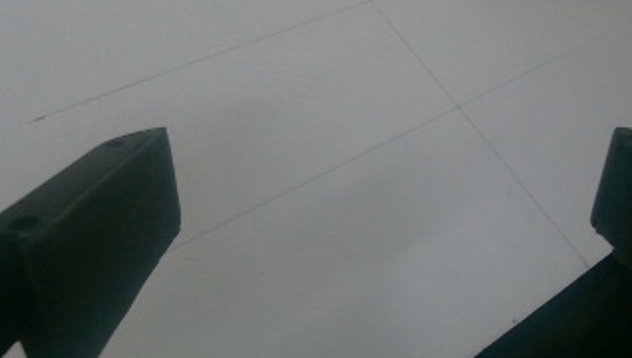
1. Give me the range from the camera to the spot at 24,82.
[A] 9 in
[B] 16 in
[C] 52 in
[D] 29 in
[A]
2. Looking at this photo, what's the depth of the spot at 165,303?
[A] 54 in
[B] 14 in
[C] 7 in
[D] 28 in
[C]
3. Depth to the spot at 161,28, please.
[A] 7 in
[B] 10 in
[B]
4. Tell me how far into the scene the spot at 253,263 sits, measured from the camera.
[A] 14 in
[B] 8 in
[B]
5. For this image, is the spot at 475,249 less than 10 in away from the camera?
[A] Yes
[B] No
[A]
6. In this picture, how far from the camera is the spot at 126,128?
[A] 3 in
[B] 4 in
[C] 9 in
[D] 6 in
[C]
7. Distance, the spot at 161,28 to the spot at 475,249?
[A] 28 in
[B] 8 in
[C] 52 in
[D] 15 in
[B]
